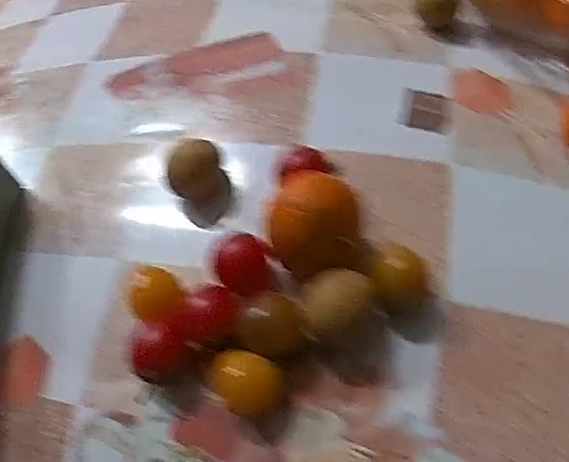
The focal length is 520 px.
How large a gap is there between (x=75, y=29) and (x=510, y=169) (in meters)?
0.274

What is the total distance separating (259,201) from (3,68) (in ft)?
0.736

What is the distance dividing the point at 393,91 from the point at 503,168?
63 mm

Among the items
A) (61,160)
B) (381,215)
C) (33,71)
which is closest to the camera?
(381,215)

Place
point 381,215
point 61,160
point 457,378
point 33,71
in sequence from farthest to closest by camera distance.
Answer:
1. point 33,71
2. point 61,160
3. point 381,215
4. point 457,378

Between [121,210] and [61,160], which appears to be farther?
[61,160]

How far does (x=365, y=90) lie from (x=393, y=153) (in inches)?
1.59

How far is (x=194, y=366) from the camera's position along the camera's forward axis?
184 mm

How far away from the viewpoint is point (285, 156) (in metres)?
0.204

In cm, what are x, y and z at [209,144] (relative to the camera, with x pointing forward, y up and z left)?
(21.1, 3.7, 3.0)

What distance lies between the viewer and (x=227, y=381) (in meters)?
0.162

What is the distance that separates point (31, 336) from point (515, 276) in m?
0.202

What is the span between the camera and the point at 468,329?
0.585 feet

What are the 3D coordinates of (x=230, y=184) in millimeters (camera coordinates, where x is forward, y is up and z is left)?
(223, 21, 23)

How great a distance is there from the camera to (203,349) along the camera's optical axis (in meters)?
0.180

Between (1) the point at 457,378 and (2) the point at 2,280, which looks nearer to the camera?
(1) the point at 457,378

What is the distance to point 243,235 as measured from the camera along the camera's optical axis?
0.619 ft

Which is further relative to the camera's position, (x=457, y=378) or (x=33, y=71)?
(x=33, y=71)

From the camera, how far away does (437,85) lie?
0.239 meters

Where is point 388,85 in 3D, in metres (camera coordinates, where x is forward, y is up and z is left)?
(0.242, 0.073, -0.050)

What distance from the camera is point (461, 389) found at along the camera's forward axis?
0.550ft

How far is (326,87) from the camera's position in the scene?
24.5 centimetres

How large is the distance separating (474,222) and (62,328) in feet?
0.576
